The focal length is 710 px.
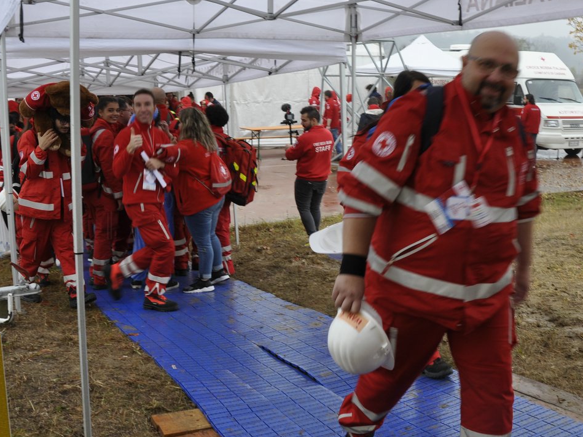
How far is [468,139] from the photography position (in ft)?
9.14

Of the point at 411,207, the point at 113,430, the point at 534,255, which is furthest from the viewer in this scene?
the point at 534,255

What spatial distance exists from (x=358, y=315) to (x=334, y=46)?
20.7 feet

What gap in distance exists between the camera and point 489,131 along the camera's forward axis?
9.36 ft

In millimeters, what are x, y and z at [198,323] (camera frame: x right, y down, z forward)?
(-817, 923, 6378)

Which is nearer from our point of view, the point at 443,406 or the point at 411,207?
the point at 411,207

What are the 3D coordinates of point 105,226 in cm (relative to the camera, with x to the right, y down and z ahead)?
(-195, 8, 759)

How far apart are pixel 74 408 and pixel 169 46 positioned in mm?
4622

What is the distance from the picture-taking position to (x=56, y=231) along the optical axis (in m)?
6.86

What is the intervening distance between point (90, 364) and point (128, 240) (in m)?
2.97

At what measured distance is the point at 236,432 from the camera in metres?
4.09

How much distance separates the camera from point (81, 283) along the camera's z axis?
3.61m

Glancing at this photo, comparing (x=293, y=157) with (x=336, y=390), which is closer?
(x=336, y=390)

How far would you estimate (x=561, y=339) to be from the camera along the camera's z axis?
18.8 ft

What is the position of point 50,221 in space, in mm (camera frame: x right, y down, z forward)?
(-2266, 21, 6815)

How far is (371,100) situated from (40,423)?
504 inches

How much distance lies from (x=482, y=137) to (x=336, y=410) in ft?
7.21

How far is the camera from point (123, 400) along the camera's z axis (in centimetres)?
468

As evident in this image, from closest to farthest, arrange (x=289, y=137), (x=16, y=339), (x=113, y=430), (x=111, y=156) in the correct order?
(x=113, y=430) → (x=16, y=339) → (x=111, y=156) → (x=289, y=137)

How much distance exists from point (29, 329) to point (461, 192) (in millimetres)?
4659

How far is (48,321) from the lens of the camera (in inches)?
258

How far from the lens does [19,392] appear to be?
4.77 metres

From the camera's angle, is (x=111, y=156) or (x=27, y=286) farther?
(x=111, y=156)
